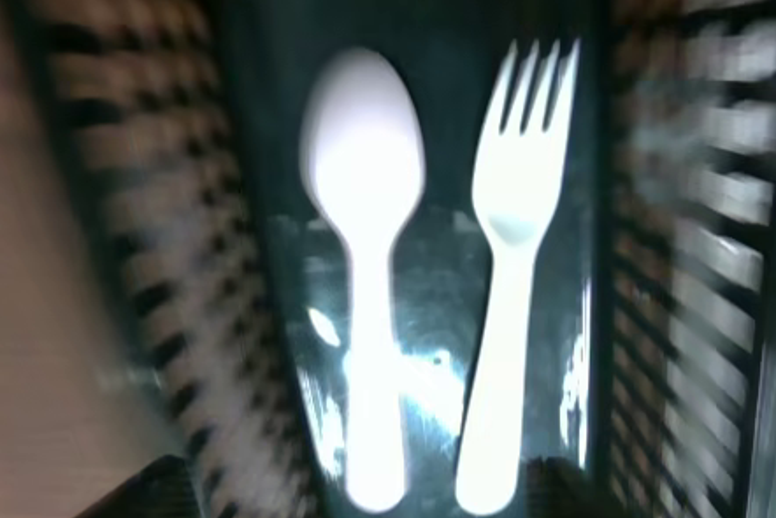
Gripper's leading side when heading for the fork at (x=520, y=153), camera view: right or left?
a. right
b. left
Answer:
a
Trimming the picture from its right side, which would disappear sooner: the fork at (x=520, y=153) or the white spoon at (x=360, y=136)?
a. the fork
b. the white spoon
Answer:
a
